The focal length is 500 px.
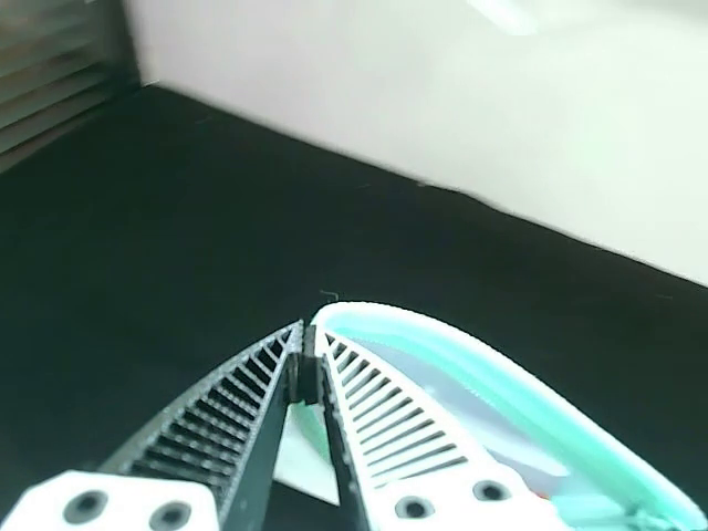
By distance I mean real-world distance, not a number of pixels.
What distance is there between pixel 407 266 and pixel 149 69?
19.44 inches

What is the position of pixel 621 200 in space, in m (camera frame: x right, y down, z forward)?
(0.291, -0.060, 0.528)

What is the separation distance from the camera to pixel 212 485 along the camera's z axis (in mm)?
81

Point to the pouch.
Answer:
(487, 392)

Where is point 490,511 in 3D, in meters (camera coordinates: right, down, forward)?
(0.021, 0.036, 0.071)

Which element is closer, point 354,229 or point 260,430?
point 260,430

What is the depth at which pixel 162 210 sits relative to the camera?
1.678ft

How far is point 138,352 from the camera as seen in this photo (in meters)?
0.412

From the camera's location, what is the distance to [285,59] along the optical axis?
1.973 feet

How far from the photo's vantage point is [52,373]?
39.3 centimetres

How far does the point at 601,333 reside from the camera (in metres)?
0.464

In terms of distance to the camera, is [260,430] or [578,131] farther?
[578,131]

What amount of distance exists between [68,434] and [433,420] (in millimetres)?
359

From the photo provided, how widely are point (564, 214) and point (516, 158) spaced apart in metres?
0.088

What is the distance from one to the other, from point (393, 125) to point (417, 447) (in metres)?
0.544

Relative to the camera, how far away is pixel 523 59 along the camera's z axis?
1.590 feet

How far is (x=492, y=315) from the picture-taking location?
0.465 meters
